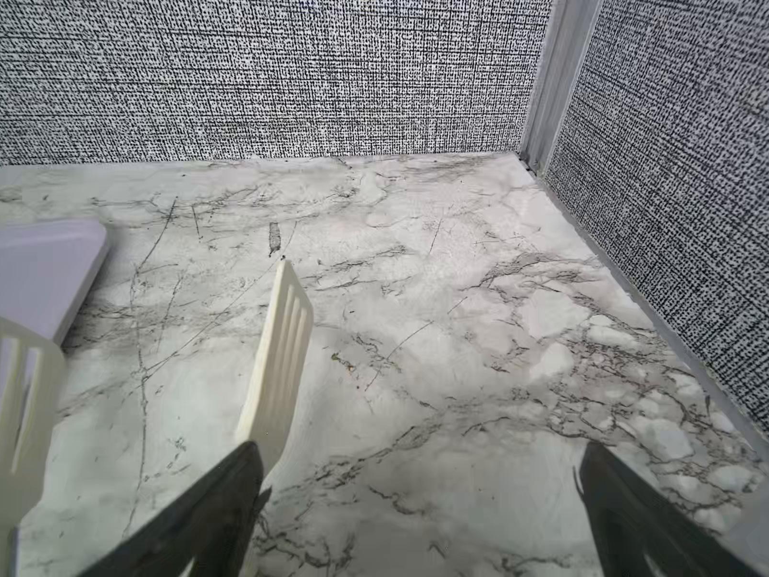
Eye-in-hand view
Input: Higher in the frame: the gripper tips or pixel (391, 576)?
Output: the gripper tips
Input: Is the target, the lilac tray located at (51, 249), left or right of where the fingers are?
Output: left
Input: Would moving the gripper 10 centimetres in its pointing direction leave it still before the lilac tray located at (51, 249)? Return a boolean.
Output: true
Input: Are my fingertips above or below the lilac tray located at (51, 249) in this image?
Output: below
